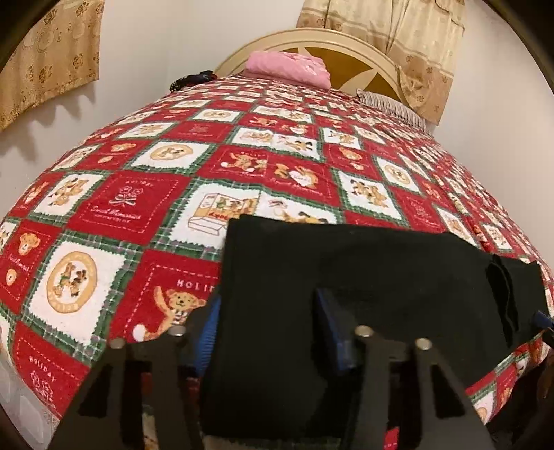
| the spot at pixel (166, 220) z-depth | 15.5 centimetres. |
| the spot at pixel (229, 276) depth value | 11.6 centimetres. |
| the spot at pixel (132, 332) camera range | 9.4 centimetres. |
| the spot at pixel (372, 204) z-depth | 22.8 centimetres. |
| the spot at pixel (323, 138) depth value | 34.7 centimetres. |
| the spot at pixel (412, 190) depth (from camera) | 28.5 centimetres. |
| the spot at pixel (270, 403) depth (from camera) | 7.3 centimetres. |
